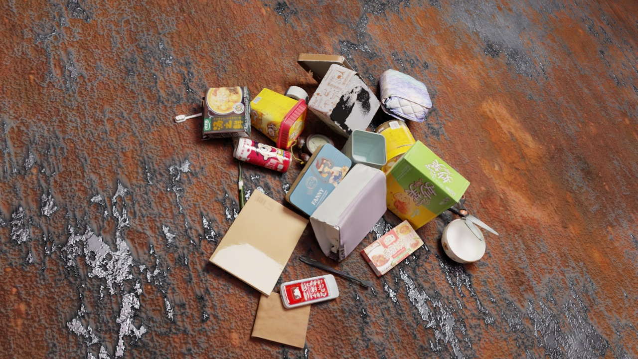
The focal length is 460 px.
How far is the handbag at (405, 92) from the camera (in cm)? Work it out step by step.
Opposite edges: (397, 70), (397, 118)
Actual size ≈ 13.4 cm
Size in the image = 118 − 70 = 48 px
Depth = focal length × actual size ÷ size in the image = 460 × 13.4 ÷ 48 = 128.4 cm
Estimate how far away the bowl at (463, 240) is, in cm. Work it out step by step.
Opposite edges: (445, 225), (479, 260)
Actual size ≈ 12.2 cm
Size in the image = √((479 − 445)² + (260 − 225)²) = 49 px
Depth = focal length × actual size ÷ size in the image = 460 × 12.2 ÷ 49 = 114.5 cm
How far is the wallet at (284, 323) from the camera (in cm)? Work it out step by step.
Opposite edges: (256, 313), (307, 325)
Actual size ≈ 11.3 cm
Size in the image = √((307 − 256)² + (325 − 313)²) = 52 px
Depth = focal length × actual size ÷ size in the image = 460 × 11.3 ÷ 52 = 100.0 cm
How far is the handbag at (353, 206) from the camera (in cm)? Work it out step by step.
Opposite edges: (384, 173), (320, 246)
Actual size ≈ 22.7 cm
Size in the image = √((384 − 320)² + (246 − 173)²) = 97 px
Depth = focal length × actual size ÷ size in the image = 460 × 22.7 ÷ 97 = 107.6 cm
